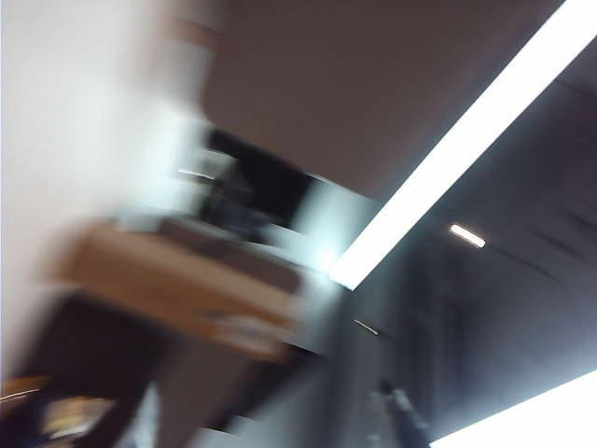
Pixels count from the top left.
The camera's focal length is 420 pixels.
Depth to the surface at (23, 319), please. The estimated depth of the surface at (23, 319) from the camera is 0.53 m.
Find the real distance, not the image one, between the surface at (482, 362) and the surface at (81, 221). The distance of the surface at (482, 362) from the surface at (81, 221) is about 3.44 m.
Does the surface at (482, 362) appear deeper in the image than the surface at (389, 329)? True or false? False.
